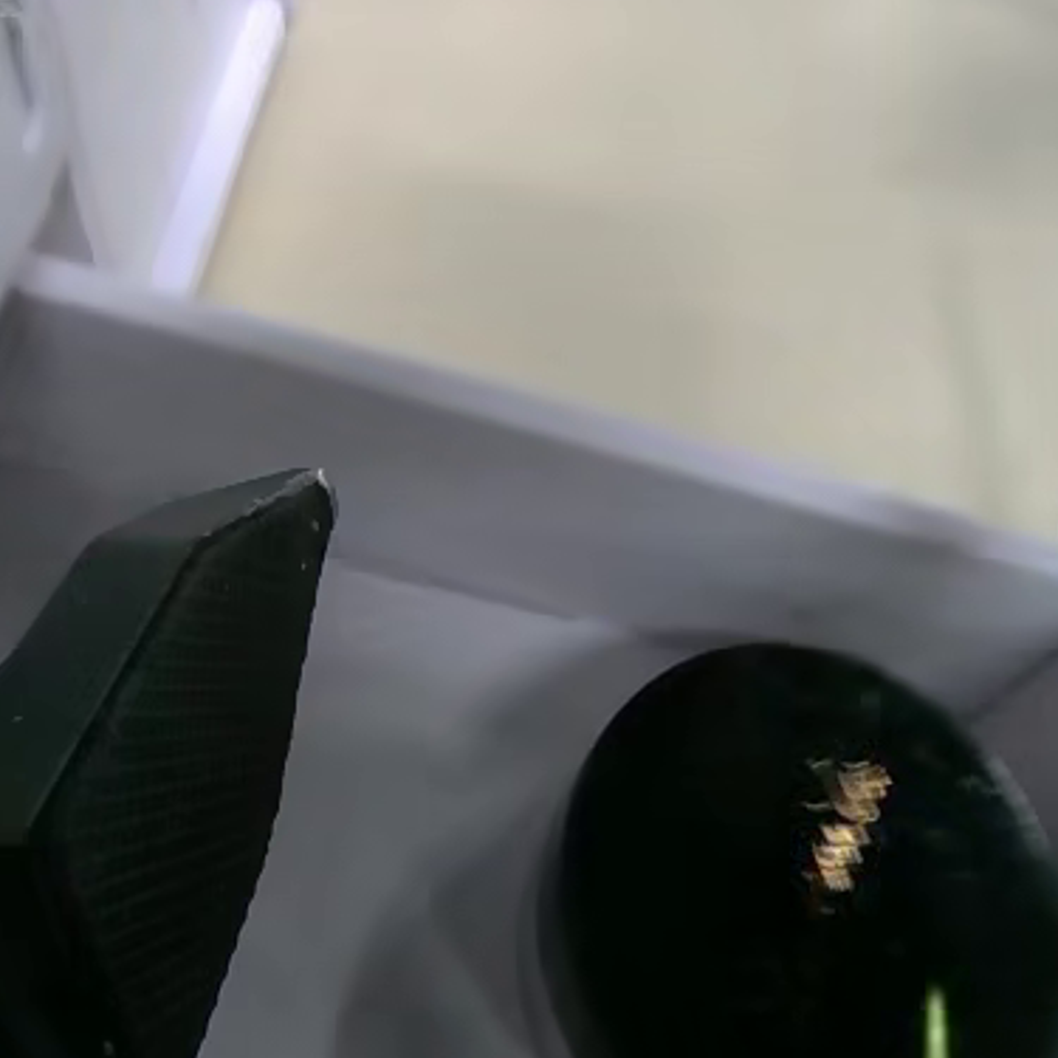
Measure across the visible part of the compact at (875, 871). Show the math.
Physical size: about 4.6 cm
Edges: (560, 871), (1053, 871)
Size in the image = 1053 - 560 = 493 px
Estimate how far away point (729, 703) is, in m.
0.093
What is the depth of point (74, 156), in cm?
12.9
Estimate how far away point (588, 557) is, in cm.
13.4
